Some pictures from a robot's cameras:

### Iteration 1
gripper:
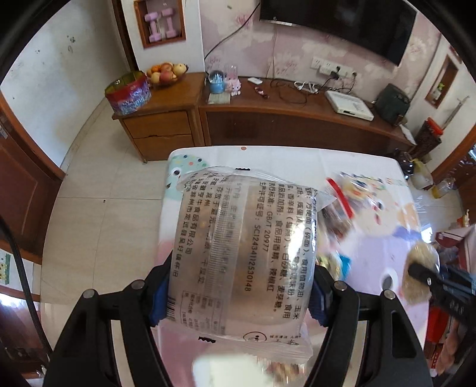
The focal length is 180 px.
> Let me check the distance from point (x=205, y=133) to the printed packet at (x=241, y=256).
~115.0 cm.
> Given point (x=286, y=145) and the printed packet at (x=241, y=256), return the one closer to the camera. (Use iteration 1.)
The printed packet at (x=241, y=256).

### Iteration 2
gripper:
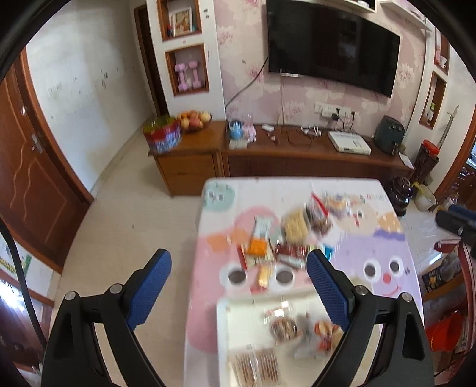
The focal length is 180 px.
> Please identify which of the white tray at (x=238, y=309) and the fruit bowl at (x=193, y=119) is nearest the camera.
The white tray.

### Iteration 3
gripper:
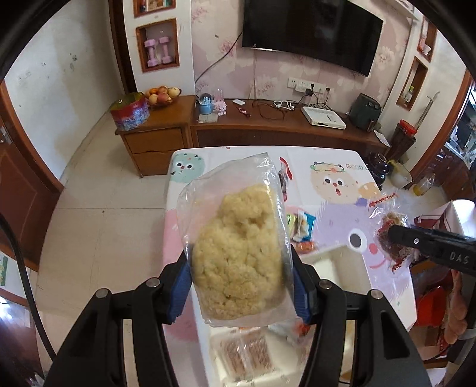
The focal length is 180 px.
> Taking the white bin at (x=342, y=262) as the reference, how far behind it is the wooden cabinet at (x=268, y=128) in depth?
~80.8 cm.
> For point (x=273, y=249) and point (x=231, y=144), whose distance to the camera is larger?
Point (x=231, y=144).
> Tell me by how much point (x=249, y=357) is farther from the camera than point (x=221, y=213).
~12.4 cm.
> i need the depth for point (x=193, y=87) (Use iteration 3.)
~113.1 cm.
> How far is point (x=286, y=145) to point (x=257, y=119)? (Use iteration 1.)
~32.2 cm.

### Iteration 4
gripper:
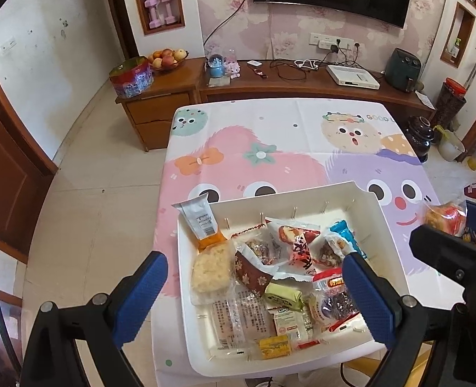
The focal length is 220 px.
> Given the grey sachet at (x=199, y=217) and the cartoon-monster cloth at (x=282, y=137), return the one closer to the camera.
The grey sachet.
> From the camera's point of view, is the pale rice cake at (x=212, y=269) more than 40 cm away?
No.
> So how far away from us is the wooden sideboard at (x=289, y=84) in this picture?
~115.3 cm.
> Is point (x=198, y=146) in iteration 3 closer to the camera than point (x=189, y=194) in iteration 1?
No.
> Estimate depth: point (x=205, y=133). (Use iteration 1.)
~111.3 cm.
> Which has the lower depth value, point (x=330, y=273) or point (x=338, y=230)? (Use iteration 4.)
Point (x=330, y=273).
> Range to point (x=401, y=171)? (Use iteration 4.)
~42.4 cm.
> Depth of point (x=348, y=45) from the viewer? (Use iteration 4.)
~115.1 cm.
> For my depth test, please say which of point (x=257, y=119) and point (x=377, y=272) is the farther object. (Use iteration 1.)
Point (x=257, y=119).
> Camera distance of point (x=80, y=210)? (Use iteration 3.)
~111.9 cm.
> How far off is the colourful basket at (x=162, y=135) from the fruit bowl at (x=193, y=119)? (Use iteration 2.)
~26.7 cm.
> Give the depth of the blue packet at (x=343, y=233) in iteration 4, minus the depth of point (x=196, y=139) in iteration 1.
-71.5 cm.
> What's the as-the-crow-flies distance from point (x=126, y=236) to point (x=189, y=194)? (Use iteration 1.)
~111.1 cm.
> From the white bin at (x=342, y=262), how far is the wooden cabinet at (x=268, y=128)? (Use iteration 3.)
~101.9 cm.
